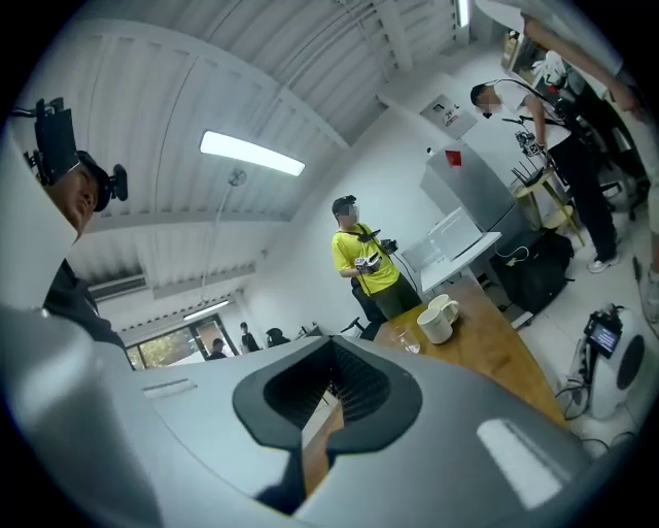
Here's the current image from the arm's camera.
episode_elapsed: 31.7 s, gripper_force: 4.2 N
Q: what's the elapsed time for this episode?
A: 31.7 s
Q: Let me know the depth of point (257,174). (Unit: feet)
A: Approximately 6.0 feet.
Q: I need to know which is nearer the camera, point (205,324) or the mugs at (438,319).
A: It's the mugs at (438,319).
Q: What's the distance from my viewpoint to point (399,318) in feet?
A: Looks like 2.8 feet.
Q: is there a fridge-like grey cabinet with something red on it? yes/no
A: Yes, there's a tall grey one with a red item on it.
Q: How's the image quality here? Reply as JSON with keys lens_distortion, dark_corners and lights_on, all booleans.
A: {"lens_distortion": true, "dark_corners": true, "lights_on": true}
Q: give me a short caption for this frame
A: Robotics workspace, fisheye wrist view
